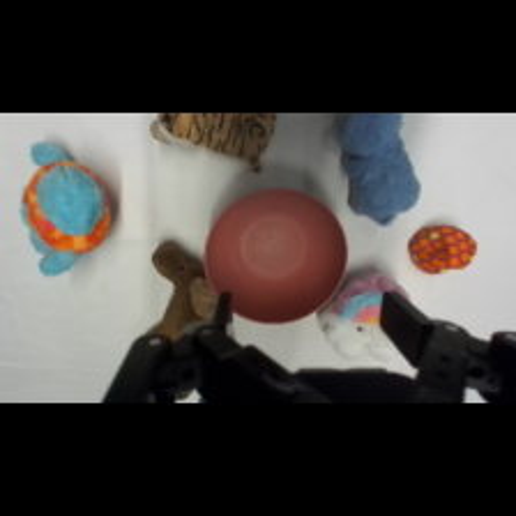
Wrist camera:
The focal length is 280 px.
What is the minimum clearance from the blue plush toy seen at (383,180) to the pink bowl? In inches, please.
1.2 inches
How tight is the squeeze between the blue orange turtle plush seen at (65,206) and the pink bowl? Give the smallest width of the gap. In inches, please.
5.0 inches
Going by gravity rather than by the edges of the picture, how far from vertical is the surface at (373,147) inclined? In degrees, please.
47 deg
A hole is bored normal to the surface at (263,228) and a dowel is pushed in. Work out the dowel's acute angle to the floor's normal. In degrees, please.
4 deg
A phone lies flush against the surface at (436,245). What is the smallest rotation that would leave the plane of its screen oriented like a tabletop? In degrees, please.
51 deg
